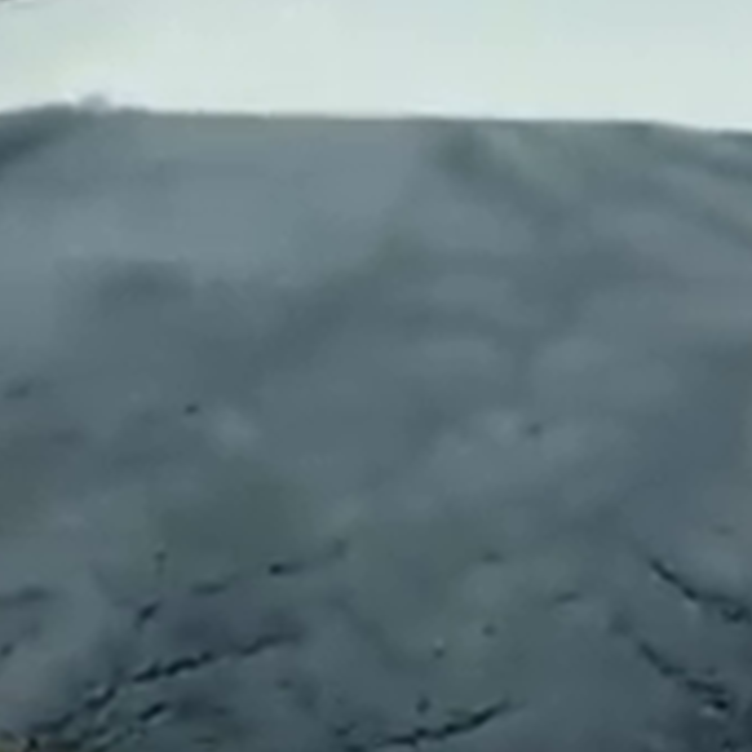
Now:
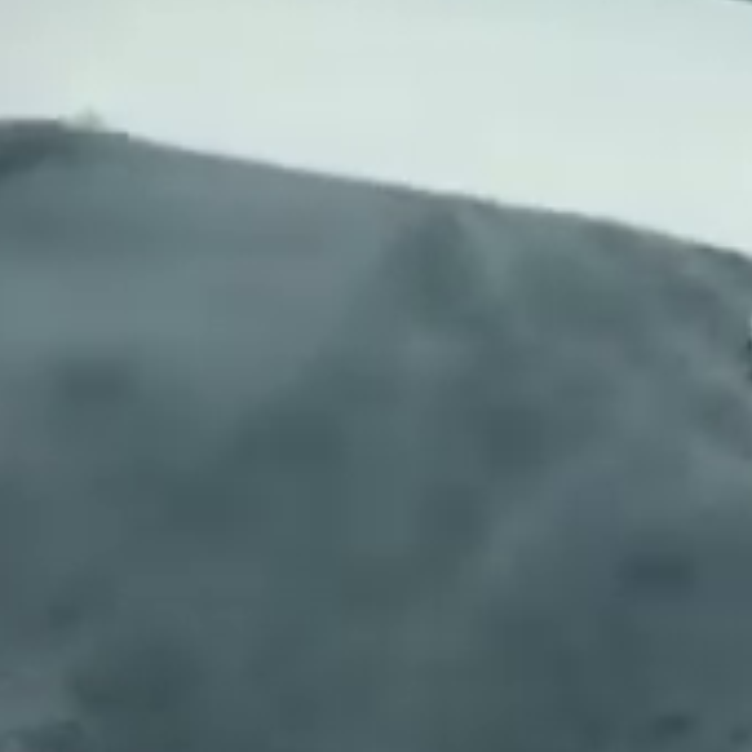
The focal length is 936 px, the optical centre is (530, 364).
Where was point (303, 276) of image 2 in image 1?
[329, 191]
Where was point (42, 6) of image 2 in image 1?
[18, 40]
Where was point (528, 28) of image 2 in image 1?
[505, 4]
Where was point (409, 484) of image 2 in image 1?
[474, 332]
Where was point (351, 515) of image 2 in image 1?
[420, 362]
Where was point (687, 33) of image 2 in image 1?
out of view
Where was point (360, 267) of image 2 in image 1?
[386, 179]
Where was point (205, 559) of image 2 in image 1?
[271, 415]
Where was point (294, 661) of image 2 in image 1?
[383, 487]
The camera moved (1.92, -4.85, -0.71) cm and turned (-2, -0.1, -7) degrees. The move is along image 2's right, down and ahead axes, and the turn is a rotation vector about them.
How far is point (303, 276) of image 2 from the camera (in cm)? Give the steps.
In image 1: (329, 191)
Lens distortion: small
Without the rotation = (329, 191) rotated by (2, 0.1, 7) degrees = (354, 134)
Parallax in y = 134 - 276 = -142 px
Pixels from centre = 134 - 364 = -230 px
Depth = (focal length * move down - pixels from centre * move ahead) / parallax = (936 * (-4.85) - (-230) * (-0.71)) / (-142) = (-4539.6 - 163.3) / (-142) = -4702.9 / (-142) = 33.1 cm
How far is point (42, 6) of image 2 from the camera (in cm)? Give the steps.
In image 1: (18, 40)
Lens distortion: too large to triangulate
Depth by eye: about 70.3 cm
